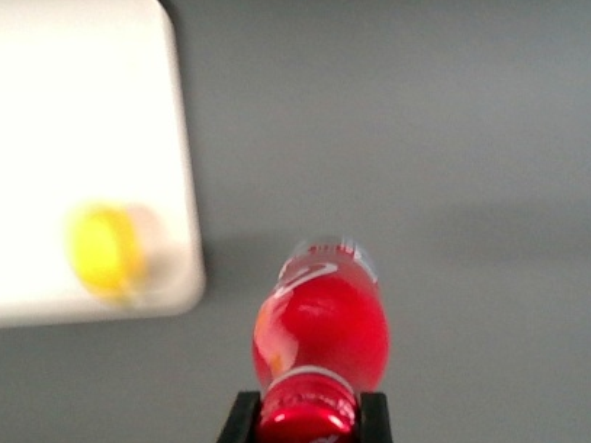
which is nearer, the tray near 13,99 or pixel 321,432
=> pixel 321,432
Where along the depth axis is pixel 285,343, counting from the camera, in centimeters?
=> ~17.3 cm
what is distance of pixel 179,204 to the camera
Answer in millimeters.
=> ~462 mm
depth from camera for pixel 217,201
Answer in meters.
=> ~0.464 m
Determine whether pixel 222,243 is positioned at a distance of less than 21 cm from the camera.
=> no
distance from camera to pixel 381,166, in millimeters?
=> ~456 mm
